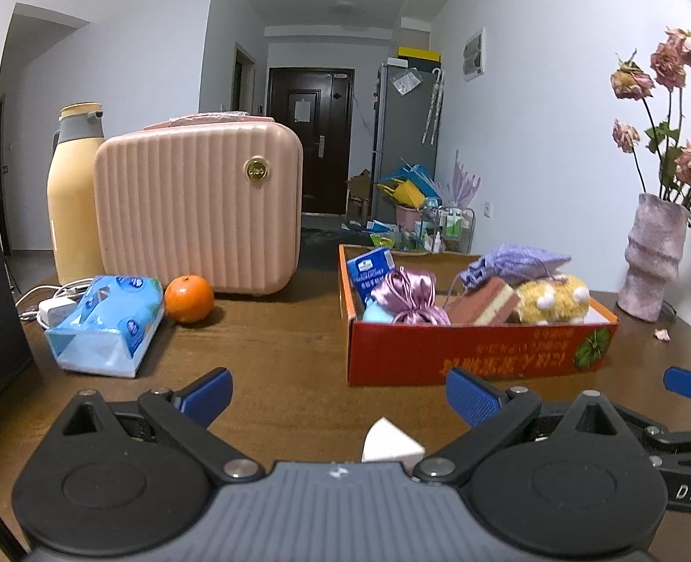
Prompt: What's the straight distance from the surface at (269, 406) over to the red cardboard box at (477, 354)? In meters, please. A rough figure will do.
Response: Looks like 0.20 m.

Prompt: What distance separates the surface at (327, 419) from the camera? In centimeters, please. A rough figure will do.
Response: About 26 cm from the camera.

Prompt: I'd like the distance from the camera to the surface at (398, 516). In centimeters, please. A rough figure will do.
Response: 5 cm.

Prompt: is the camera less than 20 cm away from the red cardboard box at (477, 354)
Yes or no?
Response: No

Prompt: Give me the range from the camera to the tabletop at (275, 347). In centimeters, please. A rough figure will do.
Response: About 36 cm.

